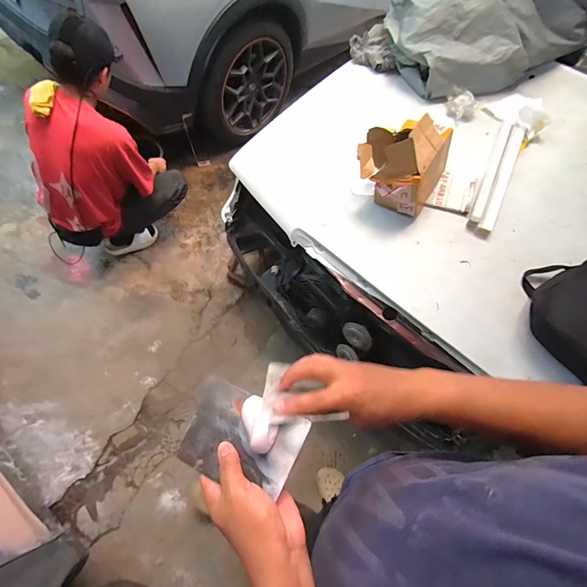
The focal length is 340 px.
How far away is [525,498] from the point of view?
0.843 ft

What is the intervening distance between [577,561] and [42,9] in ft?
7.913

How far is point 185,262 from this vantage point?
1.837 m

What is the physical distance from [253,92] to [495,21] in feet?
4.775

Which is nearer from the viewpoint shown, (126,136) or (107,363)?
(126,136)

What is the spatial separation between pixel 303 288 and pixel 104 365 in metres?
1.088

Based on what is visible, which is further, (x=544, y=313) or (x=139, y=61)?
(x=139, y=61)

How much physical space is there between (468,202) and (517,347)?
0.393 m

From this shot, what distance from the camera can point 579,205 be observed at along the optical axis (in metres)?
0.919

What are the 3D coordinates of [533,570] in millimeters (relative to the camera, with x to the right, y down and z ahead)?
(154, 178, 218)

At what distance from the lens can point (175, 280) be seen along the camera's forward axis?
1.788 m

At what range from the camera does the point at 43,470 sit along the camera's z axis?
134.5 centimetres

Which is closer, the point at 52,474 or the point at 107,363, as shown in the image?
the point at 52,474

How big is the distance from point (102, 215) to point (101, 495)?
1.145 m

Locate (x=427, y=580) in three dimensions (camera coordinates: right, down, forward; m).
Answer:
(0.107, 0.230, 0.272)

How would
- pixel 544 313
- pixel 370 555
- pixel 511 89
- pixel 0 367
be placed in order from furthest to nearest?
pixel 0 367, pixel 511 89, pixel 544 313, pixel 370 555

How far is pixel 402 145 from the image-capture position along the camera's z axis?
763mm

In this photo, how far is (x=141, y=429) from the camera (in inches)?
56.61

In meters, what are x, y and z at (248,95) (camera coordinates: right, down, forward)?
(-0.281, -1.245, 2.125)

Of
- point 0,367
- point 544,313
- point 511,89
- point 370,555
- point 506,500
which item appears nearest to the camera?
point 506,500

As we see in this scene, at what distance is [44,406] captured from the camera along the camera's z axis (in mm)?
1468

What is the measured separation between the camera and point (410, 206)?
881 millimetres

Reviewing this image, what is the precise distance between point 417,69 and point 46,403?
6.468ft
